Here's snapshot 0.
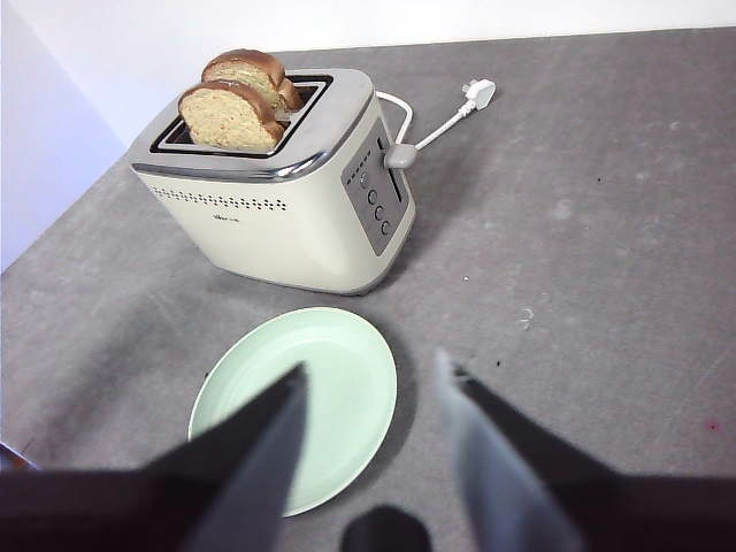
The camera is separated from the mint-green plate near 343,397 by 465 mm.
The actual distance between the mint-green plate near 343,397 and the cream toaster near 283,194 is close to 186 mm.
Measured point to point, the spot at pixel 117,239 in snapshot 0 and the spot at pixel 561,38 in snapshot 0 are 692 mm apart.
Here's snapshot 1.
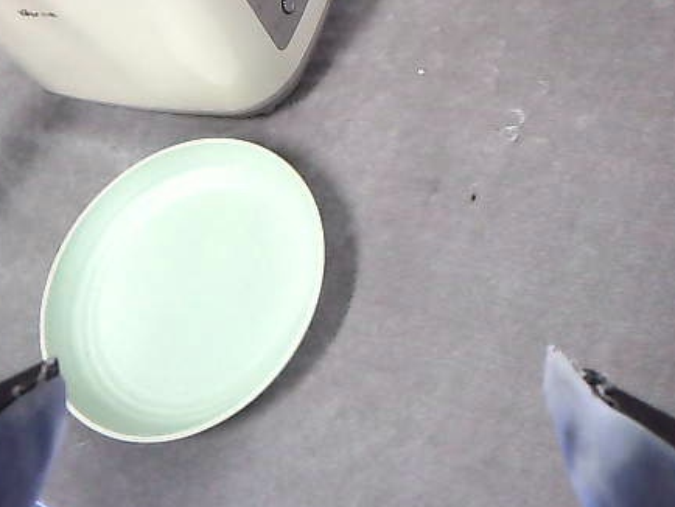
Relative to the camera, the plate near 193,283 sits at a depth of 447 mm.
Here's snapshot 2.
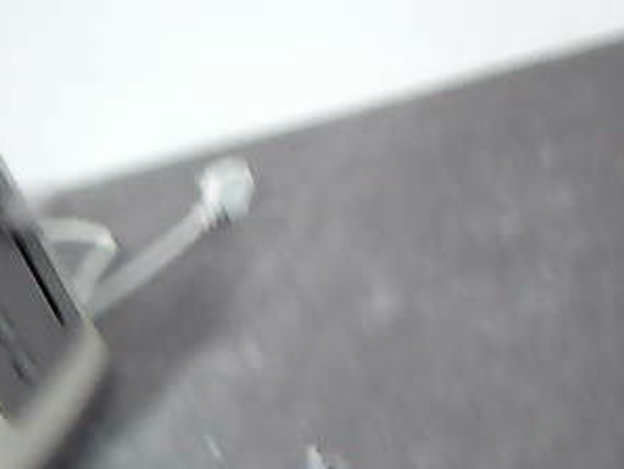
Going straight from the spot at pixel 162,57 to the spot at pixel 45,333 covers 428 mm.
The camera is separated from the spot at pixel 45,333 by 456 mm.
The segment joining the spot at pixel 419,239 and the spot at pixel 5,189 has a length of 235 mm.
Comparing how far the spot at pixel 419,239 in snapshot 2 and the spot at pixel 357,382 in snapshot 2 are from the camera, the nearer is the spot at pixel 357,382 in snapshot 2.
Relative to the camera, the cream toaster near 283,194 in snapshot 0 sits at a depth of 428 mm.
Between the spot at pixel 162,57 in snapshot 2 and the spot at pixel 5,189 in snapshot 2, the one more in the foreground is the spot at pixel 5,189 in snapshot 2.
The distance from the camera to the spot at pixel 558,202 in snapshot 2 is 536 mm.
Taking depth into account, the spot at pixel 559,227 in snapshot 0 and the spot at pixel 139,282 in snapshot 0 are 517 mm apart.
